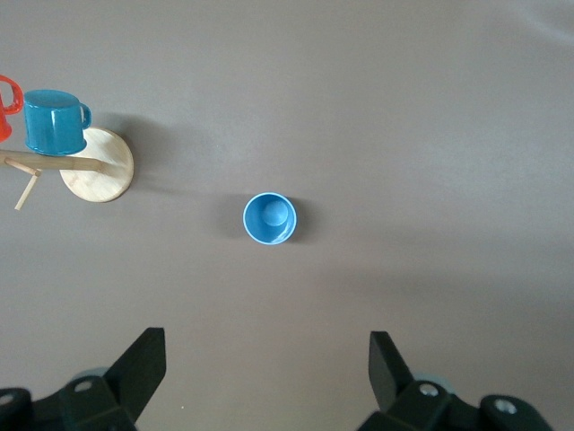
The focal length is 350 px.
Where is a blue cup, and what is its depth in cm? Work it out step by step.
Pixel: (52, 111)
Edge pixels: (57, 91), (57, 154)
Apparent size = 154 − 91 = 63 px
True size ≈ 8.8 cm
Depth = focal length × true size ÷ apparent size = 350 × 8.8 ÷ 63 = 48.9 cm
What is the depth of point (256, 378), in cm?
65.2
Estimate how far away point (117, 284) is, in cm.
63.9
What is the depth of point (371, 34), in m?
0.579
